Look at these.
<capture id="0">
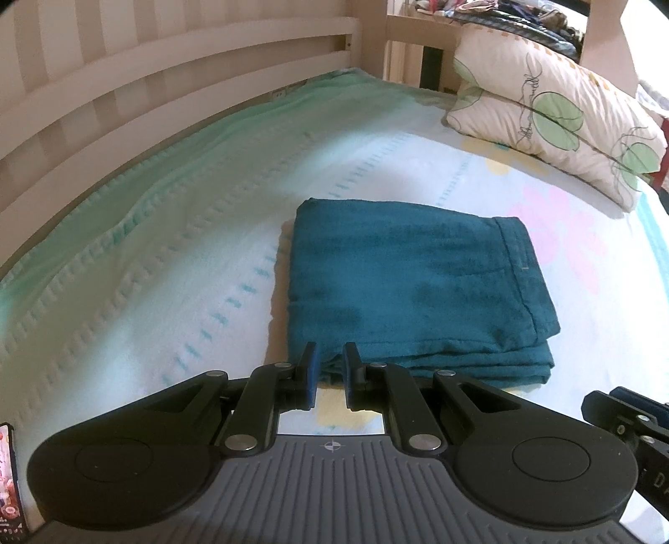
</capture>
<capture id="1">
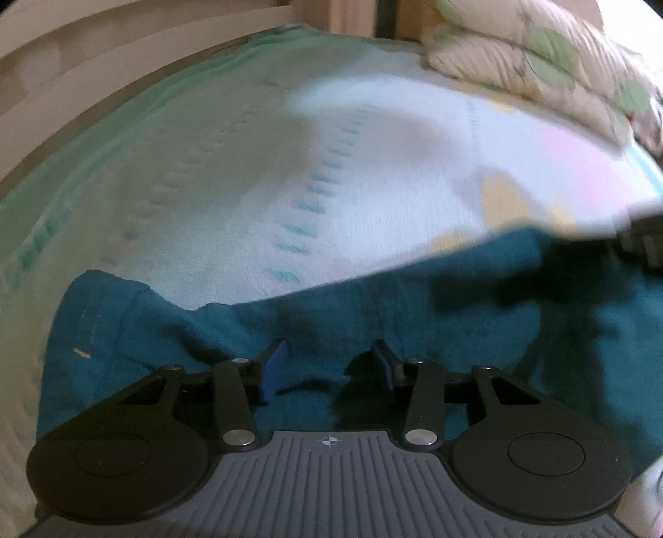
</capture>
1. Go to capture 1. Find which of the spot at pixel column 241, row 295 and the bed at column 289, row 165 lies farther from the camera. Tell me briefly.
The bed at column 289, row 165 sits farther back.
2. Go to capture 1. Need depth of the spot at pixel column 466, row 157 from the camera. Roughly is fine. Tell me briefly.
That's 0.33 m.
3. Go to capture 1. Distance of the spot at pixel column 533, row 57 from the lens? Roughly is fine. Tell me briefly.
0.40 m or so.
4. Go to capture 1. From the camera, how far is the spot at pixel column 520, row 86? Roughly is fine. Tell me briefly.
Close to 0.47 m.
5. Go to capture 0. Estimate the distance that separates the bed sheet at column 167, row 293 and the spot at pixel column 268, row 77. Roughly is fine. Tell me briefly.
Estimated: 0.60 m.
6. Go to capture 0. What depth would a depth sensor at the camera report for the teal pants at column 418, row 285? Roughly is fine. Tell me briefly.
About 0.31 m.
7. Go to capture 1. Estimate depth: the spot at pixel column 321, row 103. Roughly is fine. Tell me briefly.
Its depth is about 0.40 m.
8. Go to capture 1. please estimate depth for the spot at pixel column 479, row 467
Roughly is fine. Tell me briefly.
Somewhere near 0.05 m.
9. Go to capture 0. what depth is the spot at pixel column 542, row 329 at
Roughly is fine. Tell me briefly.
Maybe 0.27 m.
